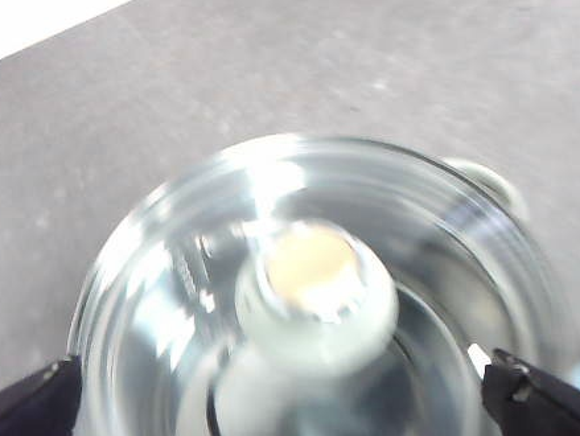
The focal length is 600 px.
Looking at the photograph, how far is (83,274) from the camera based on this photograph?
0.485 meters

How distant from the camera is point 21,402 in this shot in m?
0.103

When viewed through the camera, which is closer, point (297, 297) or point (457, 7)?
point (297, 297)

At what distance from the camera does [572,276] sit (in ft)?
1.489

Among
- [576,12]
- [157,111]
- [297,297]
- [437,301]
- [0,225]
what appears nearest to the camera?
[297,297]

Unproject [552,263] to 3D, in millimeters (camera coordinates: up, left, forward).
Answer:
(-35, -201, 462)

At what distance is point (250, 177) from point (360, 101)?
260 mm

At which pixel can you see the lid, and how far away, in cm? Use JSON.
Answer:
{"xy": [159, 330], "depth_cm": 33.1}

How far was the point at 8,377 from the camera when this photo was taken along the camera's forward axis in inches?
17.26

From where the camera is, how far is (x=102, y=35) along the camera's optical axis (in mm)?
656

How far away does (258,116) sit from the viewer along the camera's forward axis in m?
0.570

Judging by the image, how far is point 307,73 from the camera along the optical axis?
60.0 centimetres

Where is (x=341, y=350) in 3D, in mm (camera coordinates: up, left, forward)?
(-57, -22, 256)

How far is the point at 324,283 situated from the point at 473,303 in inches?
5.41

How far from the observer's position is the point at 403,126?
1.808ft

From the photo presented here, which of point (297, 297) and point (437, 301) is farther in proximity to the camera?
point (437, 301)

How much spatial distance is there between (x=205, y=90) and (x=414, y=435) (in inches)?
15.31

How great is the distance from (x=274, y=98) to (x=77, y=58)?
0.721 ft
